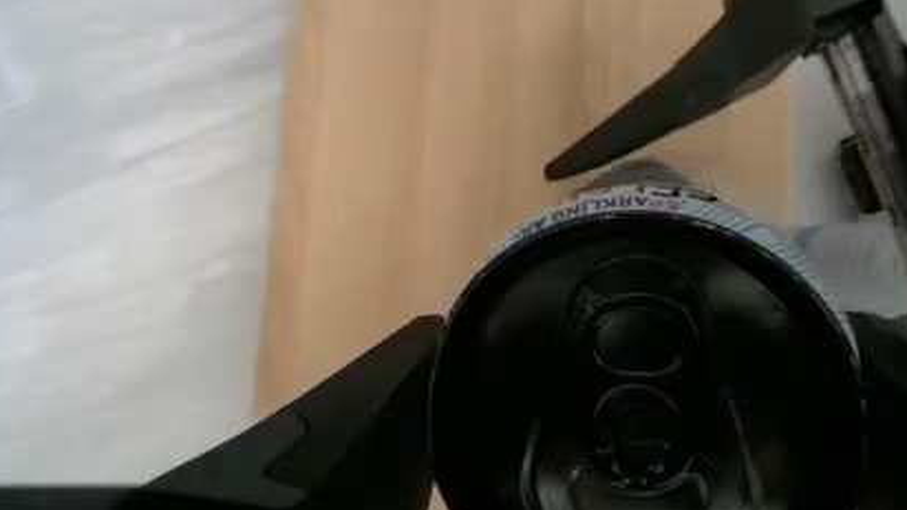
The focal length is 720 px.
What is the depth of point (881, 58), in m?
0.167
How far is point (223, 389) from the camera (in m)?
0.344
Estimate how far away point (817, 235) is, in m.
0.428
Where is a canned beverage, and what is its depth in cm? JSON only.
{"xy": [645, 405], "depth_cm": 9.1}
